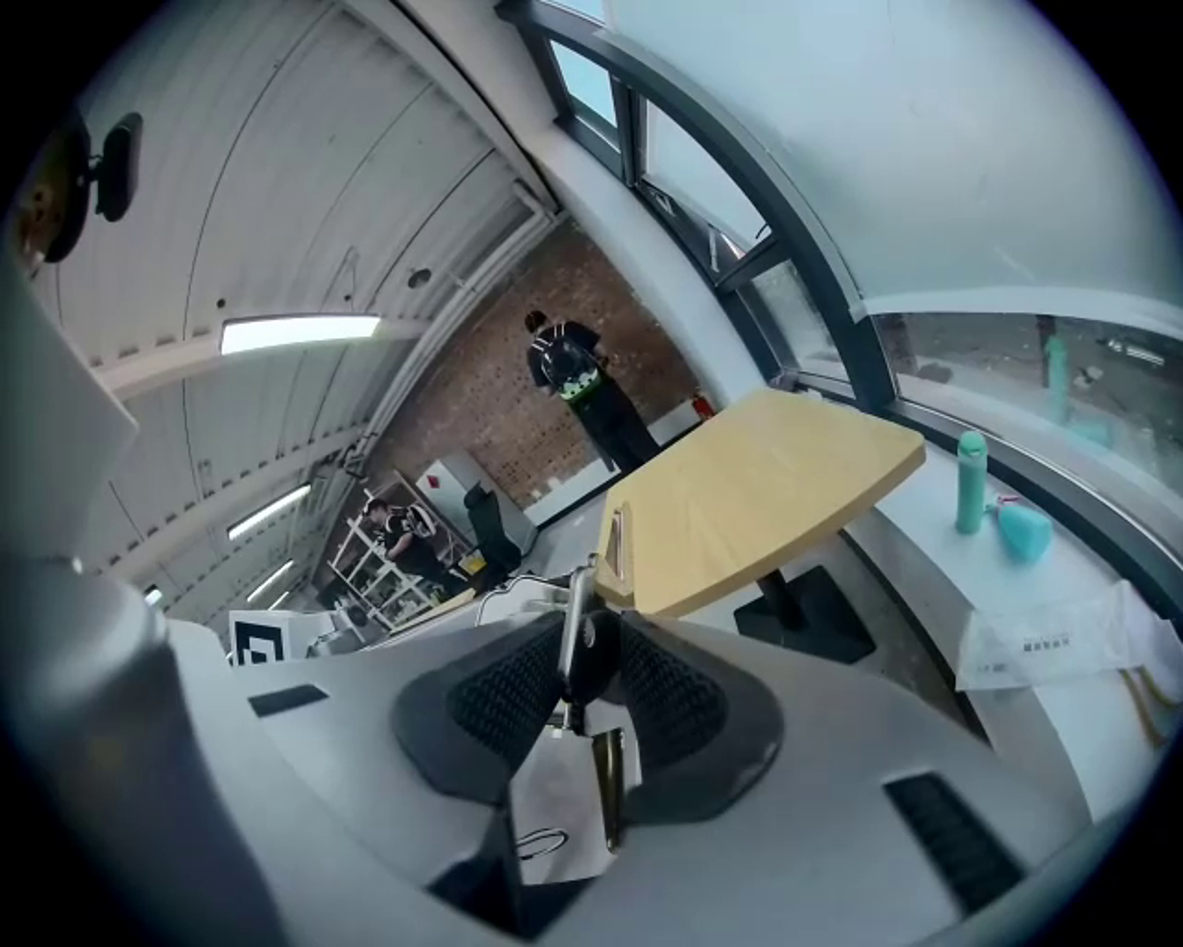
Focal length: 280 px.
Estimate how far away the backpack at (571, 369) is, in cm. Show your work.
Real size ≈ 44.8 cm
Endpoints: (551, 339), (587, 393)
Size in the image = sqrt((587 - 551)^2 + (393 - 339)^2) = 65 px
Depth = focal length * real size / size in the image = 280 * 44.8 / 65 = 193.0 cm
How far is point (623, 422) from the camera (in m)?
2.079
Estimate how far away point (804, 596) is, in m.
0.827
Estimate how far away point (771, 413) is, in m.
0.616
